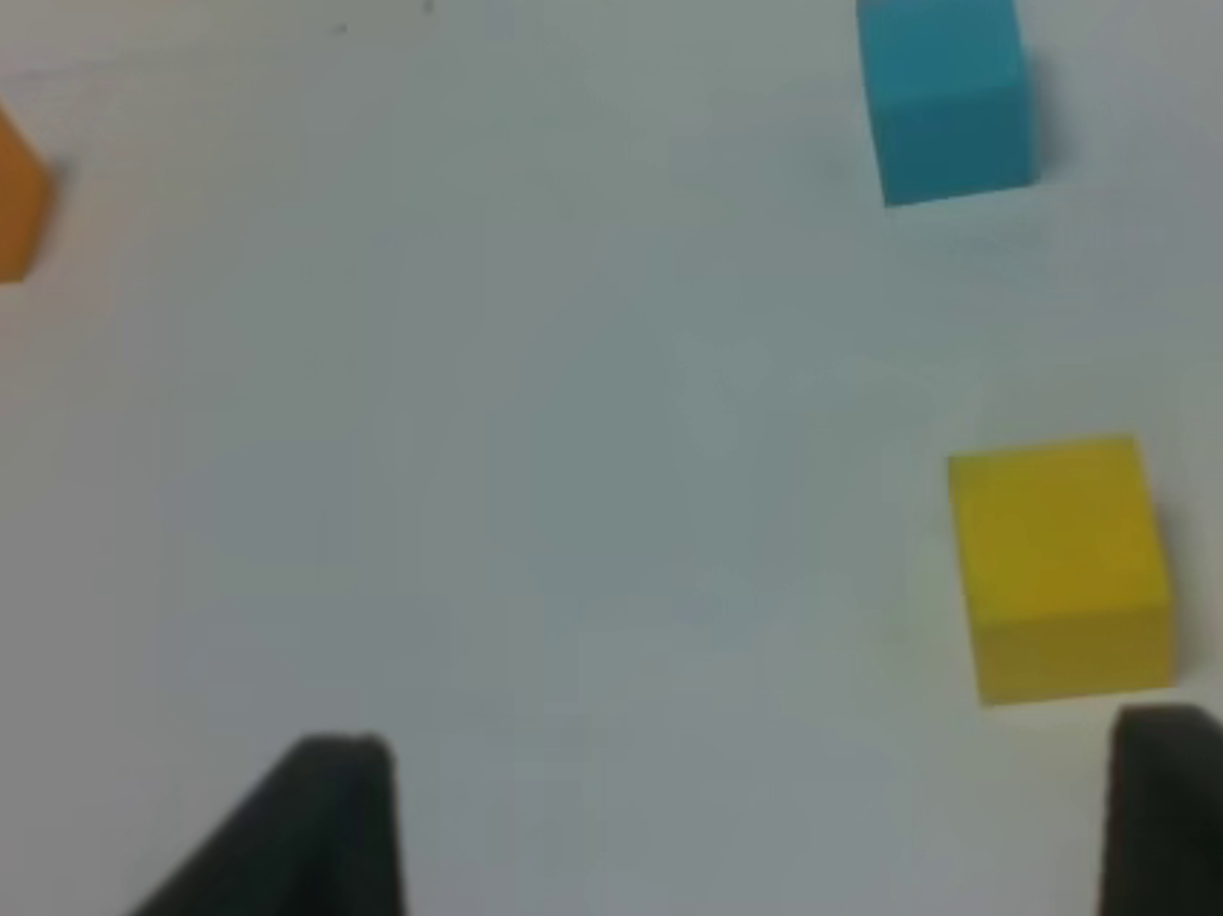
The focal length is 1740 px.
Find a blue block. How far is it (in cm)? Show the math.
Location: (943, 53)
Edges: (870, 101), (1027, 76)
Span in the image = sqrt((1027 - 870)**2 + (101 - 76)**2) = 159 px
Physical span ~ 3.8 cm
Distance = focal length * physical span / span in the image = 1740 * 3.8 / 159 = 41.6 cm
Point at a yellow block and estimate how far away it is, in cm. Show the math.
Location: (1053, 521)
Edges: (1046, 450), (1084, 695)
Span in the image = sqrt((1084 - 1046)**2 + (695 - 450)**2) = 248 px
Physical span ~ 5.2 cm
Distance = focal length * physical span / span in the image = 1740 * 5.2 / 248 = 36.5 cm
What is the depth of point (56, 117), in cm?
55.0
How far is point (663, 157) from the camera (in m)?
0.49
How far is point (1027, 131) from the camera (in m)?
0.44
